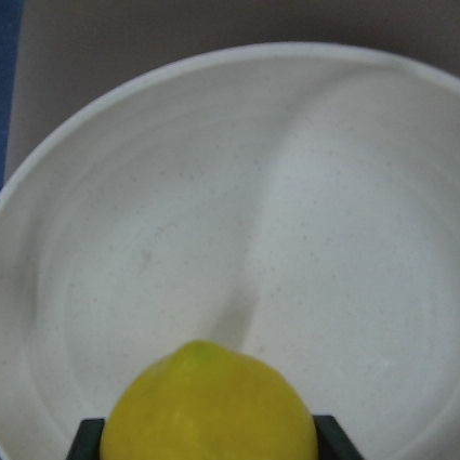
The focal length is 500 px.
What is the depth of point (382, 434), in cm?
19.1
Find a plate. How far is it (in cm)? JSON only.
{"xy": [294, 205], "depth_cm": 15.9}
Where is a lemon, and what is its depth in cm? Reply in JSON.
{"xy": [208, 437], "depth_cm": 11.1}
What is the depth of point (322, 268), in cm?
16.7
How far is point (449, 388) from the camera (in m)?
0.180
